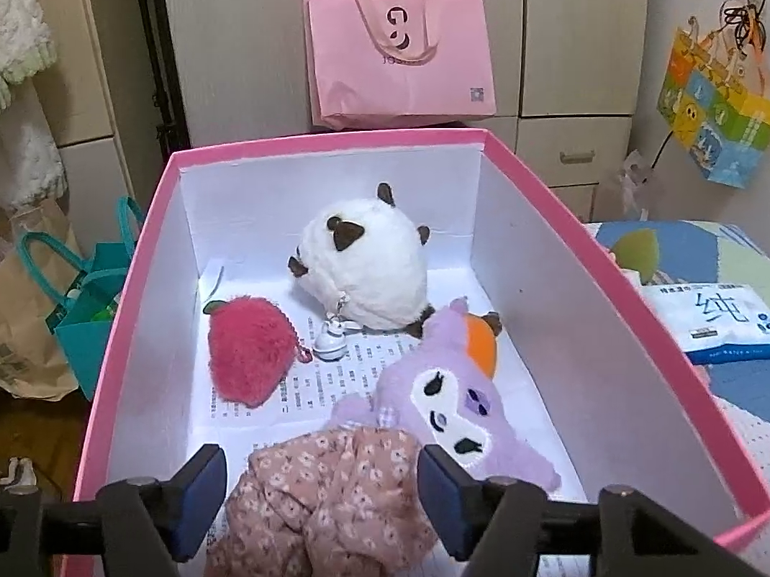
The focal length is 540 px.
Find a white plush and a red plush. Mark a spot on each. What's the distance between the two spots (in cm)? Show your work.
White plush: at (376, 274), depth ≈ 30.4 cm
Red plush: at (252, 336), depth ≈ 27.7 cm
Gap across the image ≈ 7.5 cm
Depth gap = 30.4 - 27.7 = 2.7 cm
Straight-line distance = √(gap across the image² + depth gap²) = √(7.5² + 2.7²) = 8.0 cm
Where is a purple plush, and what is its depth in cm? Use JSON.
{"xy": [436, 394], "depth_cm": 23.5}
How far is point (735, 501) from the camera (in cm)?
12.4
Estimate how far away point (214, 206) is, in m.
0.337
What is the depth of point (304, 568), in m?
0.189
